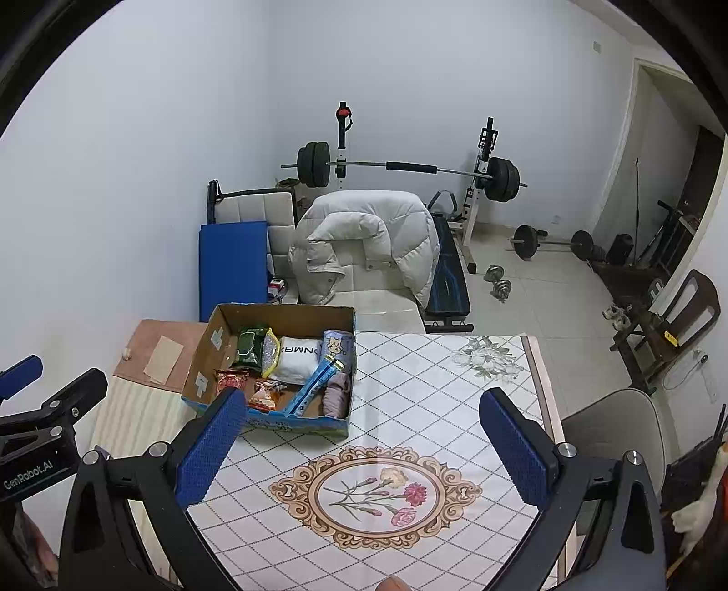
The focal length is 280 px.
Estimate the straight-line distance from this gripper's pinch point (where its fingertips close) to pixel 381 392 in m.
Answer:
0.461

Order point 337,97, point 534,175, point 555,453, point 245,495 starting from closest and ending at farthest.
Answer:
point 555,453
point 245,495
point 337,97
point 534,175

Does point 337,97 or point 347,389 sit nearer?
point 347,389

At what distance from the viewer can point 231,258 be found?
100.1 cm

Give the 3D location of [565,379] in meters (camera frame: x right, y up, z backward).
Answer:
(1.182, -0.418, -1.281)

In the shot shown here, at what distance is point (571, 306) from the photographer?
1678 millimetres

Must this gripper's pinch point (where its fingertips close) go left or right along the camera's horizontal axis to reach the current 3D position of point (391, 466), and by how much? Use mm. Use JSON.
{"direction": "right", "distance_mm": 53}

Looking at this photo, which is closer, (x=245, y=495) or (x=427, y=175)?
(x=245, y=495)

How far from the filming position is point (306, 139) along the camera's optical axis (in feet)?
5.632

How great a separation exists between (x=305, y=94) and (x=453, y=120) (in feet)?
3.424

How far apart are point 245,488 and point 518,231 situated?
7.891ft

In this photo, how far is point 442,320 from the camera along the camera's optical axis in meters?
1.555

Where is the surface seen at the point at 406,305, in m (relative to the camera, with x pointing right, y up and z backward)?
(0.177, 0.009, -1.120)

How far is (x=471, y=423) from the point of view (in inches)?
20.23

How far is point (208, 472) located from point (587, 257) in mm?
3011

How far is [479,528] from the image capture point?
361 millimetres

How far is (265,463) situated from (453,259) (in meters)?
1.613

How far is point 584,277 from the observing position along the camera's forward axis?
193.1 cm

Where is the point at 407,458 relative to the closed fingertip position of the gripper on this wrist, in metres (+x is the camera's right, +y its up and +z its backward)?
(0.085, -0.247, -0.342)

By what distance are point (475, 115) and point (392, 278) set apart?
1473 millimetres

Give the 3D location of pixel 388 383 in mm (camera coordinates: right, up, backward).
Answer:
(57, -161, -580)

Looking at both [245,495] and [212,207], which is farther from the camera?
[212,207]

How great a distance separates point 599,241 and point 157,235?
11.237ft

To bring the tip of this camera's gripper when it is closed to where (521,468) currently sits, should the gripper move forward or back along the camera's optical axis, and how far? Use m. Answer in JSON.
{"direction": "back", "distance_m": 0.062}

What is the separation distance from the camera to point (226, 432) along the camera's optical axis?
92mm

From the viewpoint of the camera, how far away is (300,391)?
0.518m

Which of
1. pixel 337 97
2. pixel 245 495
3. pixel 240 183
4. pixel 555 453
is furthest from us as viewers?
pixel 337 97
